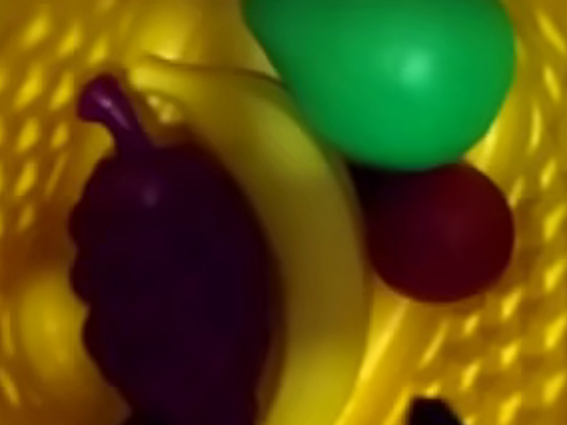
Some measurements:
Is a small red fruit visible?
yes
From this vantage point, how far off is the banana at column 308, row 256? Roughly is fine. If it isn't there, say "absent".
around 22 cm
